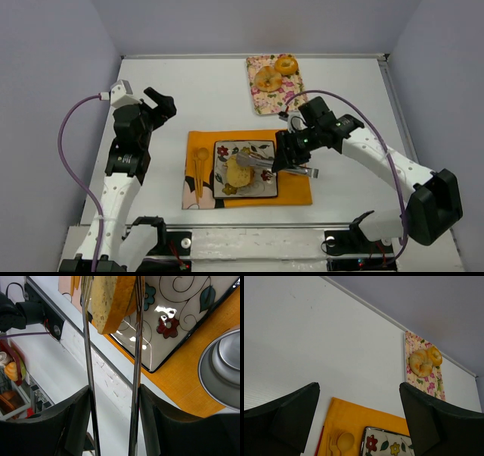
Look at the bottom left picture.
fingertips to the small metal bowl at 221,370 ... 13.4 centimetres
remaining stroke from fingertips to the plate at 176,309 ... 10.8 centimetres
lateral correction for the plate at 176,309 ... Right
